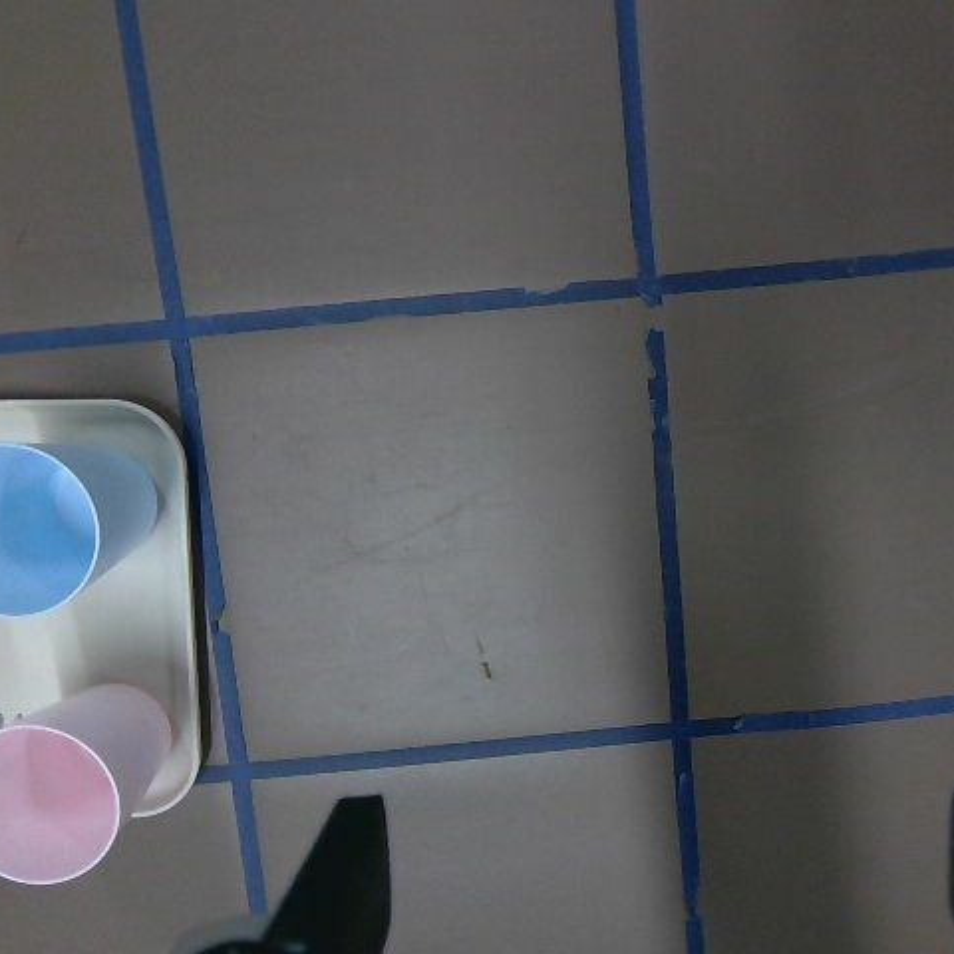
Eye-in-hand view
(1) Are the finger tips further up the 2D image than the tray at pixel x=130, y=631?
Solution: No.
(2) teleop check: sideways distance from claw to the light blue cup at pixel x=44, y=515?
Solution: Left 29.2cm.
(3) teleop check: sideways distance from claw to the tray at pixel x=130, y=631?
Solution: Left 26.1cm.
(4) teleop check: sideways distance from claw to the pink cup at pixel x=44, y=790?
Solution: Left 29.7cm.
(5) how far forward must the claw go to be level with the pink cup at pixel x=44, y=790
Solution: 29.7cm.
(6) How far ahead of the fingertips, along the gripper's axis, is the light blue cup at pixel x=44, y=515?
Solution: 30.7cm.
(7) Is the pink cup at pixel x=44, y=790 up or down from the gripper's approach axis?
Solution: Down.
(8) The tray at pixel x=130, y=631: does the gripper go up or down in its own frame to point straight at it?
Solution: Down.
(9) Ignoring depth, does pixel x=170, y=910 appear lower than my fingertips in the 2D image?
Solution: Yes.
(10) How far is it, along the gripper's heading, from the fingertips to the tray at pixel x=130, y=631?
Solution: 32.4cm.
